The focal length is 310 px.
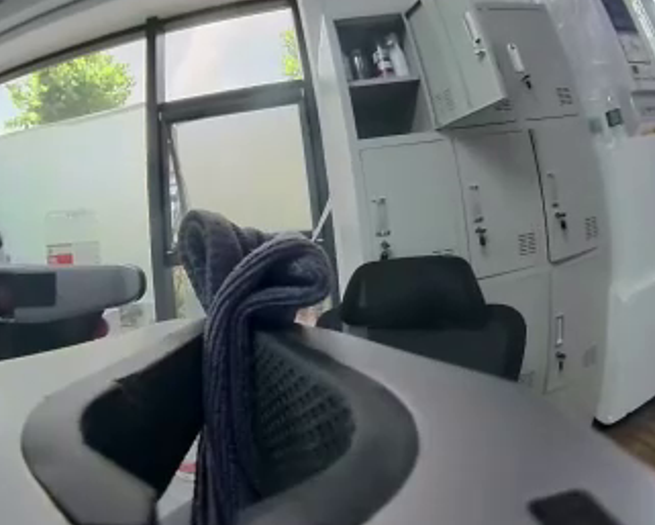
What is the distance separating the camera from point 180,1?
4.257 ft

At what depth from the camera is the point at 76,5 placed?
1042 mm

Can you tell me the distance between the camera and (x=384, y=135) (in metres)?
1.17

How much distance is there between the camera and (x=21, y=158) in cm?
143.2

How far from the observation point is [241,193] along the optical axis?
172.6cm

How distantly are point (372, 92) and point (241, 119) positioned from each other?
0.94 metres

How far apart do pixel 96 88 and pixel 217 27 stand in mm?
959

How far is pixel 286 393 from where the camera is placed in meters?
0.09

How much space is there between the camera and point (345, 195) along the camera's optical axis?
1.10 meters

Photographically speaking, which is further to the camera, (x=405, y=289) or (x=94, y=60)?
(x=94, y=60)

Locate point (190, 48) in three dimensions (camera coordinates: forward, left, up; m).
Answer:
(1.513, 0.820, 1.349)

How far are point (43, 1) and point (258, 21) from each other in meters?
1.50

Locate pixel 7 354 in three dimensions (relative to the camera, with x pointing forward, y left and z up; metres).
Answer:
(0.137, 0.192, -0.078)

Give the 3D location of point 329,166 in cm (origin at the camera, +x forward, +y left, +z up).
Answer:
(138.5, -2.1, 42.6)

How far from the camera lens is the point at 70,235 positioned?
3.481 feet

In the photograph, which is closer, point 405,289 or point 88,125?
point 405,289

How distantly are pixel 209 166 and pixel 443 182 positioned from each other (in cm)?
130.5

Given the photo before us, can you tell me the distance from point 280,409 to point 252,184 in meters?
1.75

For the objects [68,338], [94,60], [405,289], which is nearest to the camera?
[68,338]

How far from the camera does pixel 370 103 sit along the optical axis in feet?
3.51

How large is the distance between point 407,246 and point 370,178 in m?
0.23

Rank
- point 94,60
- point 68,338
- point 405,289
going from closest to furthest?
point 68,338 → point 405,289 → point 94,60

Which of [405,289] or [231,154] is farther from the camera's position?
[231,154]
